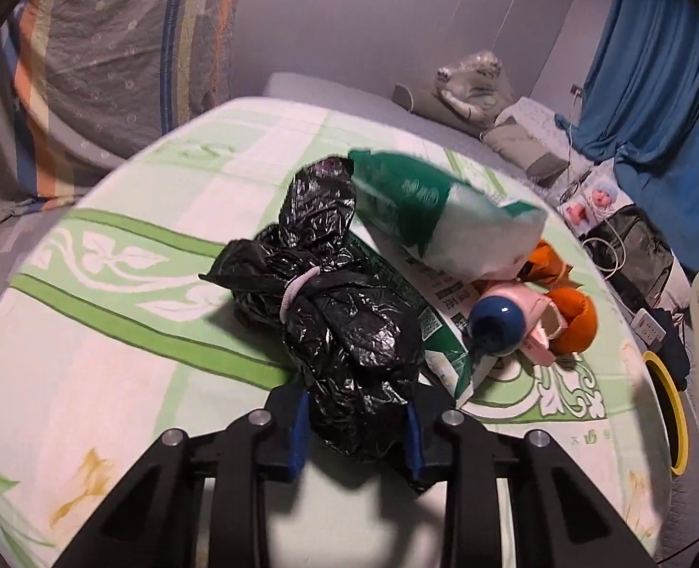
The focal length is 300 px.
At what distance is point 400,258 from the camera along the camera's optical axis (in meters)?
0.171

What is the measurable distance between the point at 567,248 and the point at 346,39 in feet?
5.525

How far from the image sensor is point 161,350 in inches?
4.88

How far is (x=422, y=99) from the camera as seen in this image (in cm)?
145.4

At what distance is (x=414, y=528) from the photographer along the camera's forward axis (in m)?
0.096

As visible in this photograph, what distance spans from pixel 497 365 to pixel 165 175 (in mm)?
322

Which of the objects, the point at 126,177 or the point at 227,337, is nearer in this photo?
the point at 227,337

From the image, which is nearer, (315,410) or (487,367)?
(315,410)

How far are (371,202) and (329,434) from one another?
4.75 inches

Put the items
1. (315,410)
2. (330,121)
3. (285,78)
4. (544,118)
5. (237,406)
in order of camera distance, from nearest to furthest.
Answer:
(315,410) < (237,406) < (330,121) < (285,78) < (544,118)

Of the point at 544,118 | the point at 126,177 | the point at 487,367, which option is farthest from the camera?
the point at 544,118

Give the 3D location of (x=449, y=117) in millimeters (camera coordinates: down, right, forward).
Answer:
(-1010, 598, 1502)

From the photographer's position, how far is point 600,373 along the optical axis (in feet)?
0.662

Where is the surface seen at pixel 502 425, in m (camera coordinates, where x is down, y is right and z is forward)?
(0.086, 0.092, 0.146)

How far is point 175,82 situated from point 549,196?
183.0 centimetres

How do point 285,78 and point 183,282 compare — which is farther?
point 285,78

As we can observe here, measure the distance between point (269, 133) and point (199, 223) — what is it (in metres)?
0.210

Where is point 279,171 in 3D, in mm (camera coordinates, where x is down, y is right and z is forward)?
(-112, -71, 274)

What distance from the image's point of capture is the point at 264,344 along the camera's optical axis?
146 mm

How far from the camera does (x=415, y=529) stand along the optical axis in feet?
0.314

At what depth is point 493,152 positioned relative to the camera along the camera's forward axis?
1.436m

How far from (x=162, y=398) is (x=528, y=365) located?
23.7cm

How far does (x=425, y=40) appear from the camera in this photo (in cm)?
133.4
